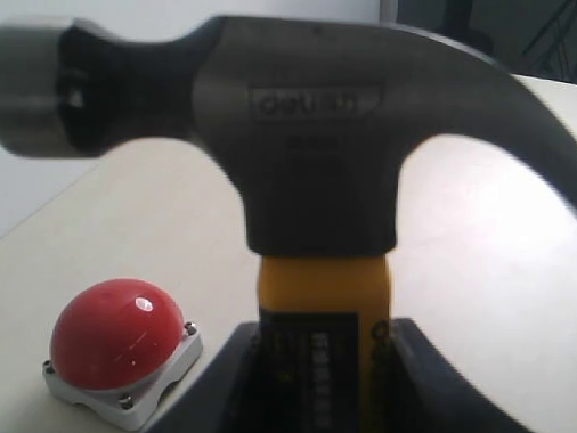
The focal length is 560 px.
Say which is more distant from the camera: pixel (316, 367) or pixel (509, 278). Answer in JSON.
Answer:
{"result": "pixel (509, 278)"}
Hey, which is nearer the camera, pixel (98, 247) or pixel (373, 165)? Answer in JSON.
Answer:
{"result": "pixel (373, 165)"}
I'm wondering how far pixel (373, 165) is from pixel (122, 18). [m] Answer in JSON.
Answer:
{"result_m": 0.607}
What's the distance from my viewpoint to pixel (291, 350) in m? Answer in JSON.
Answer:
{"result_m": 0.094}
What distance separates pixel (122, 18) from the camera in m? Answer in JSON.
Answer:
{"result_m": 0.619}
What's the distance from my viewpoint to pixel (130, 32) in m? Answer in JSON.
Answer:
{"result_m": 0.636}
